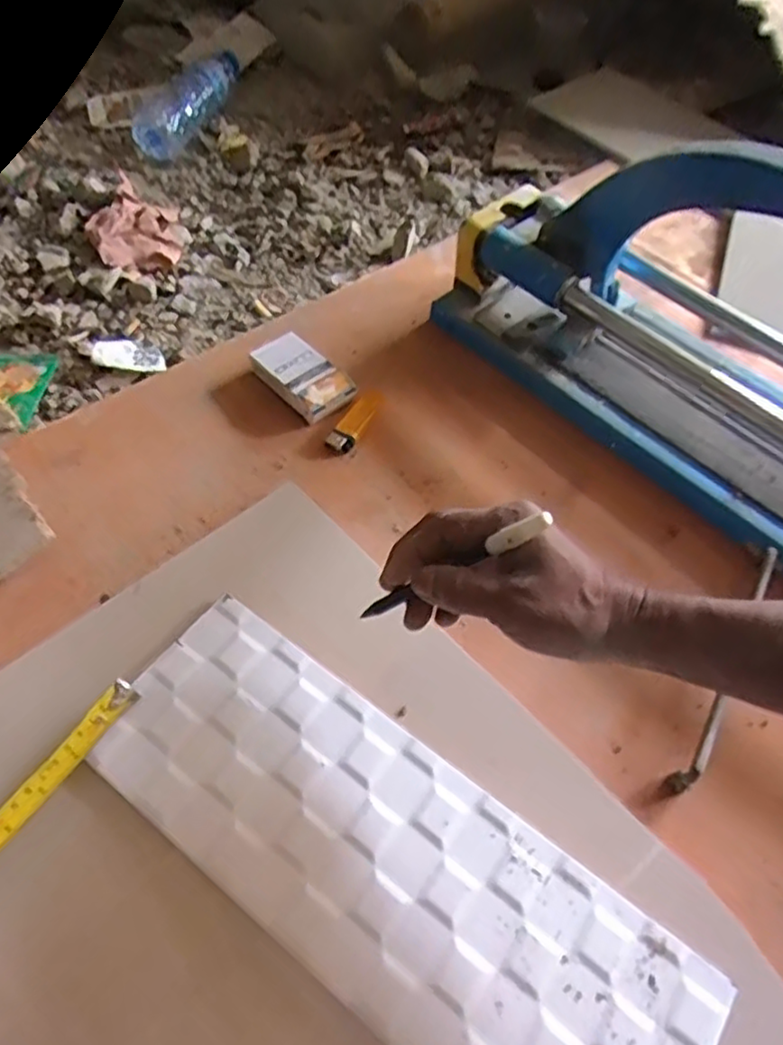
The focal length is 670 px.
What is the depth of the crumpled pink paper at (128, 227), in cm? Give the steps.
Endpoints: (98, 210), (175, 264)
True size ≈ 11.4 cm
Size in pixels = √((175 − 98)² + (264 − 210)²) = 94 px
Depth = focal length × true size / size in pixels = 670 × 11.4 / 94 = 81.3 cm
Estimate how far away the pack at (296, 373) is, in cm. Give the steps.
Endpoints: (265, 343), (337, 410)
True size ≈ 9.3 cm
Size in pixels = √((337 − 265)² + (410 − 343)²) = 98 px
Depth = focal length × true size / size in pixels = 670 × 9.3 / 98 = 63.6 cm
